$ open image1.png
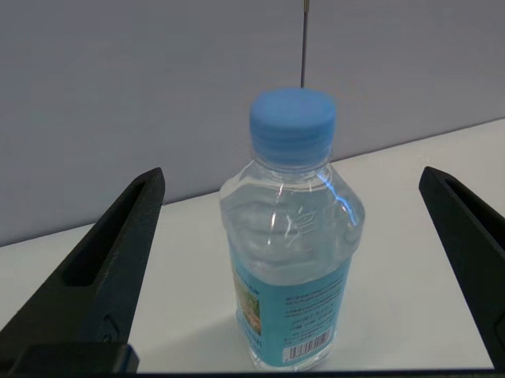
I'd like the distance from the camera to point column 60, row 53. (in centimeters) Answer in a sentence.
The estimated depth of point column 60, row 53 from the camera is 25.2 cm.
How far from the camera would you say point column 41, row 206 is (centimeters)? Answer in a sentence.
Point column 41, row 206 lies at roughly 31.9 cm from the camera.
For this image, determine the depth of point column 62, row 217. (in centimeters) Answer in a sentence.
In camera coordinates, point column 62, row 217 has a depth of 33.4 cm.
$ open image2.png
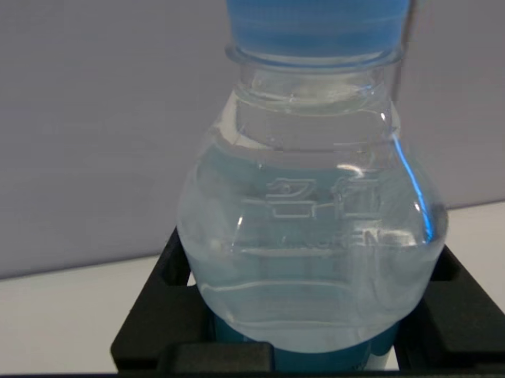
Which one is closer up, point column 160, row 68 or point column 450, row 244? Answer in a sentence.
Comparing point column 160, row 68 and point column 450, row 244, the smaller distance from the camera belongs to point column 160, row 68.
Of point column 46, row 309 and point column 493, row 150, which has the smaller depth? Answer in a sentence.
Of point column 46, row 309 and point column 493, row 150, the shallower in depth is point column 46, row 309.
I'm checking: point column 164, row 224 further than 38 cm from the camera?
nope
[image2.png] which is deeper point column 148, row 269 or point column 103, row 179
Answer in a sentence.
As for point column 148, row 269 and point column 103, row 179, the farther away is point column 148, row 269.
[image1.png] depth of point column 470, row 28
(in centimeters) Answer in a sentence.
The camera sees point column 470, row 28 at a depth of 36.4 cm.
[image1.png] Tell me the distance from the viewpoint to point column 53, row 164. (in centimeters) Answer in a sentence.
Seen from the camera, point column 53, row 164 lies at a depth of 29.9 cm.
